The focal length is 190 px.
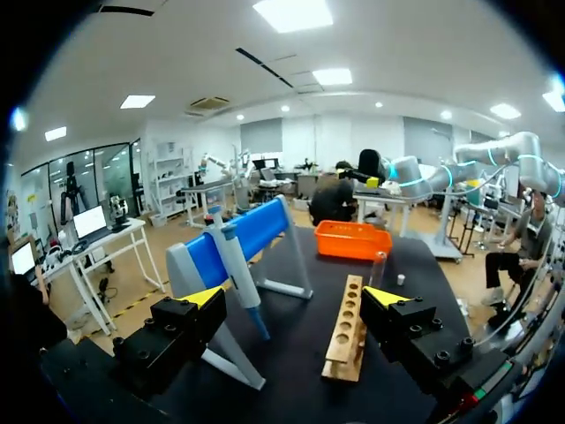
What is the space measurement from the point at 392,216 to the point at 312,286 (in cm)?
279.1

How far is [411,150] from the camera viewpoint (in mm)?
4315

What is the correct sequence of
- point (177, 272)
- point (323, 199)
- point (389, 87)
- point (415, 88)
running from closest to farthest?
point (177, 272), point (323, 199), point (415, 88), point (389, 87)

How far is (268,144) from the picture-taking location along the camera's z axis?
5772mm

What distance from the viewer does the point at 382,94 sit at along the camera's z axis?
2.809 metres

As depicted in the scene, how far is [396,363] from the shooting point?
24.9 cm

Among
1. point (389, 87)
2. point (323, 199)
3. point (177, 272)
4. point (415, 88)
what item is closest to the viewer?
point (177, 272)

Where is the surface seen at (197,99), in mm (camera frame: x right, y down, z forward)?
(-1930, -2488, 2872)

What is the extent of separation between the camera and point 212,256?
224 millimetres

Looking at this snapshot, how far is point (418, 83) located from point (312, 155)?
3.764 metres

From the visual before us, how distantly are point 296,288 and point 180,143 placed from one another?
5085 mm

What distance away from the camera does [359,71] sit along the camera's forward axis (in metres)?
2.132

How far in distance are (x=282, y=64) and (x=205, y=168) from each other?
2.038 metres

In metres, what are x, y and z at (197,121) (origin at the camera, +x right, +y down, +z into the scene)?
(-2.665, -2.813, 4.257)

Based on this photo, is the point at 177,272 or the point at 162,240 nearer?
the point at 177,272

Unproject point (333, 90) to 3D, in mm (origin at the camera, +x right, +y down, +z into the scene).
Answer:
(856, -2707, 3134)

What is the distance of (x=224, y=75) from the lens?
215.6 centimetres

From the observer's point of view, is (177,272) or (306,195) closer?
(177,272)

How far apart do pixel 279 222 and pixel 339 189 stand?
5.726 ft

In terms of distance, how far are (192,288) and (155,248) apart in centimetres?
306.0

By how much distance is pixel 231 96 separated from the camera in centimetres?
316.6

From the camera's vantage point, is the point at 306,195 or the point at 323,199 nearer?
the point at 323,199

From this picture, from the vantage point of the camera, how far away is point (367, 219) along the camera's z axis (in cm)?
248.6
